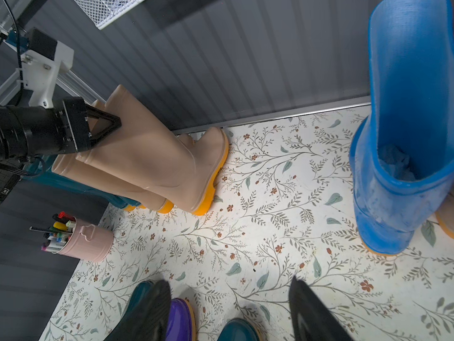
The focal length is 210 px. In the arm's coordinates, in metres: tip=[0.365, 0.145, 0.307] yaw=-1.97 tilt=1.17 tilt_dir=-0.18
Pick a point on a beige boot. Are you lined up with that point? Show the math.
Beige boot: pixel (141, 153)
Spot straight below the gripper: (325, 329)
Error right in the picture ≈ -0.238 m
Error up in the picture ≈ 0.243 m
Picture right, in the arm's axes = (cos(yaw), sin(yaw)) = (cos(-1.97), sin(-1.97)) = (-0.389, -0.921)
Picture up, in the arm's axes = (-sin(yaw), cos(yaw)) = (0.921, -0.389)
Move = error right · picture right + error up · picture up = -0.238 · (-0.389, -0.921) + 0.243 · (0.921, -0.389) = (0.316, 0.125) m
New position = tip + move = (0.365, 0.145) + (0.316, 0.125) = (0.681, 0.270) m
Distance to move = √(0.316² + 0.125²) = 0.340 m
Lined up (within 0.02 m)? 0.340 ≥ 0.02, so no
